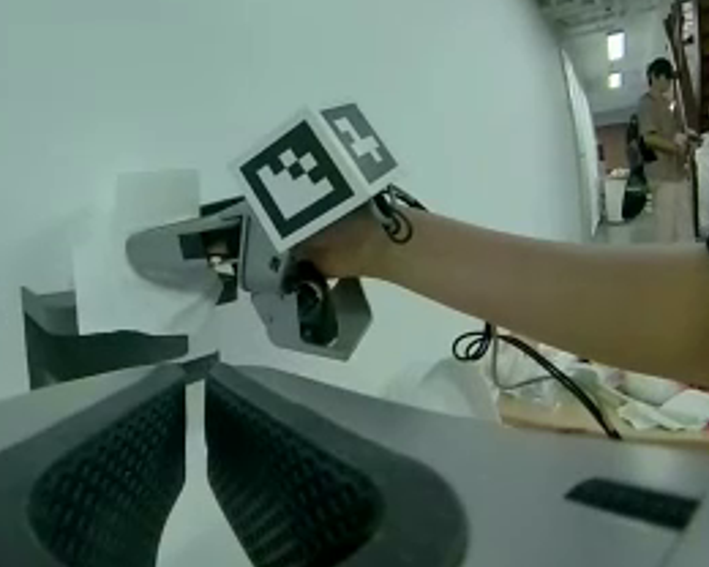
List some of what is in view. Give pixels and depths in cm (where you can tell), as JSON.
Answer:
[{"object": "holder", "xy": [61, 336]}, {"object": "roll", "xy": [151, 213], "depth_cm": 30.5}]

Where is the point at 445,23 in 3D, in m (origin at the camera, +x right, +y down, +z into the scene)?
(0.315, -0.718, 1.094)

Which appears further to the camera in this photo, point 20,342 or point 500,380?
point 500,380

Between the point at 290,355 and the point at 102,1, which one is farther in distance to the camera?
the point at 290,355

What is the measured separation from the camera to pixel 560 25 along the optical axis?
3.805 m

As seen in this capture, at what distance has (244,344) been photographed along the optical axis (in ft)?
1.691

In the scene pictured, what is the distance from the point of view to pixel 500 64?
1603 millimetres

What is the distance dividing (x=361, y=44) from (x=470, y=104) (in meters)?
0.632

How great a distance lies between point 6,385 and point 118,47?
0.345 metres

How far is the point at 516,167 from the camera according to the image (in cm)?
172.1

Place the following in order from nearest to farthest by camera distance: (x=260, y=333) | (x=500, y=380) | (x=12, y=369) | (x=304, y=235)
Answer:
(x=304, y=235) → (x=12, y=369) → (x=260, y=333) → (x=500, y=380)

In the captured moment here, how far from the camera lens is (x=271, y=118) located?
0.512 meters

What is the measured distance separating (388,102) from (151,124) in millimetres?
548

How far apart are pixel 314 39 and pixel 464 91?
751mm

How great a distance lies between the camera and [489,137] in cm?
139.6

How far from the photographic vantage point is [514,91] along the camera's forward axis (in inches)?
69.81

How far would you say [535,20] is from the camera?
265.6cm

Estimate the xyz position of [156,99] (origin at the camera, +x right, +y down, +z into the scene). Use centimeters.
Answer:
(-19.6, -18.7, 36.0)
